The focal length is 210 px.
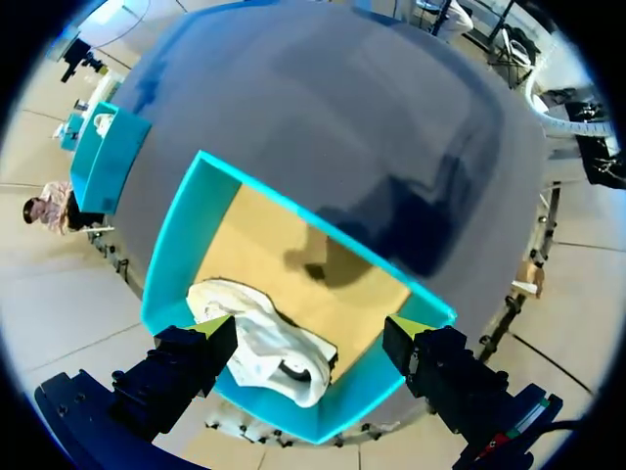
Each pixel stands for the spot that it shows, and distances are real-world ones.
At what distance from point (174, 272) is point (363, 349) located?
0.360 meters

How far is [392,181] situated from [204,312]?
14.94 inches

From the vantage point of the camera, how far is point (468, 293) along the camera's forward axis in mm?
306

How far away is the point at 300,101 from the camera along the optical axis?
33.8cm

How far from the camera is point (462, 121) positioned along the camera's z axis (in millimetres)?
293

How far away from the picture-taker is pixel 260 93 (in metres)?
0.348

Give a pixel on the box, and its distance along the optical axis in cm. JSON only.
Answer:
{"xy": [181, 246], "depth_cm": 28.0}

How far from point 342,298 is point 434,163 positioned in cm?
29.4

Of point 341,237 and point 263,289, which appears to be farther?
point 263,289

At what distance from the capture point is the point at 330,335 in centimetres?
34.1

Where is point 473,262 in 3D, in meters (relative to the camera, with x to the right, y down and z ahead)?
(0.310, 0.044, 0.304)

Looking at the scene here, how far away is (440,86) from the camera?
11.58 inches

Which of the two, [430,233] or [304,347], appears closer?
[304,347]

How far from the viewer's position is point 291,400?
0.291 m

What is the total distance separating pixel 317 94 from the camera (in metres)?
0.333

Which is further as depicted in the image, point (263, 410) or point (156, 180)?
point (156, 180)

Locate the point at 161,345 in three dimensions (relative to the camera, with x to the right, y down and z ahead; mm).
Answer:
(-61, 43, 60)

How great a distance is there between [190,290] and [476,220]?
541 mm
